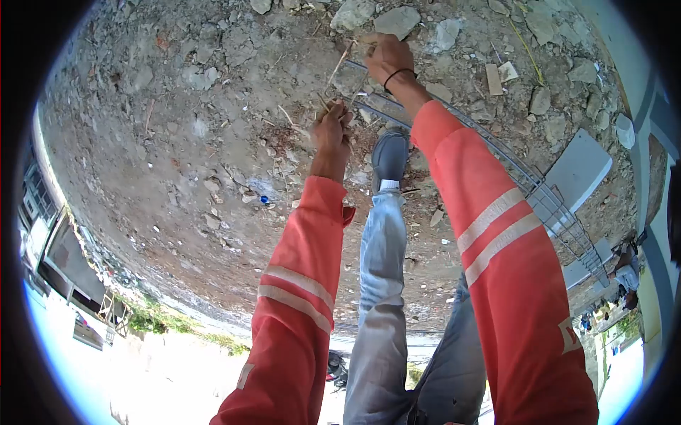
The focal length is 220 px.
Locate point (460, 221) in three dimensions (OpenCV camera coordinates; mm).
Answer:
(118, 7, 219)

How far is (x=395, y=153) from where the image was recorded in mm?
638

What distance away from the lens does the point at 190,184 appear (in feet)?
2.85

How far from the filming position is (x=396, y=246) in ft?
2.04

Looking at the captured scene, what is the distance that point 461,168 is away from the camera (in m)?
0.21

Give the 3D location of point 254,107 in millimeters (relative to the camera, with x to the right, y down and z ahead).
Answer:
(-329, -359, 613)

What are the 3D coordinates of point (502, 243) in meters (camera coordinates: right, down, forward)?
(0.147, 0.028, 0.176)

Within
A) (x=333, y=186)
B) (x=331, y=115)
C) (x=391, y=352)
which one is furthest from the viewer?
(x=391, y=352)

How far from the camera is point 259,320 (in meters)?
0.24

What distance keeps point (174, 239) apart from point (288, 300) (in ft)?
5.90

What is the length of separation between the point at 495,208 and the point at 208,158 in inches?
38.82

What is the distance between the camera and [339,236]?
0.32 metres

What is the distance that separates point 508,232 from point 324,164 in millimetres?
274

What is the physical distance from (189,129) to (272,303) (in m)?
0.82

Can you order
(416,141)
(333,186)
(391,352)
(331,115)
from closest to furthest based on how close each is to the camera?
1. (416,141)
2. (333,186)
3. (331,115)
4. (391,352)

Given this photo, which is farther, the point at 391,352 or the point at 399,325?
the point at 399,325

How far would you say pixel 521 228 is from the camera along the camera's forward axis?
0.17 m

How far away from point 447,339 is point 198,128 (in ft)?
3.61

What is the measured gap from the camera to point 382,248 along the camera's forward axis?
60.0 centimetres

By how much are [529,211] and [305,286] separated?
0.27 metres

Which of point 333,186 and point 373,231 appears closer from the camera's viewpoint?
point 333,186

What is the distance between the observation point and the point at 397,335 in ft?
1.46
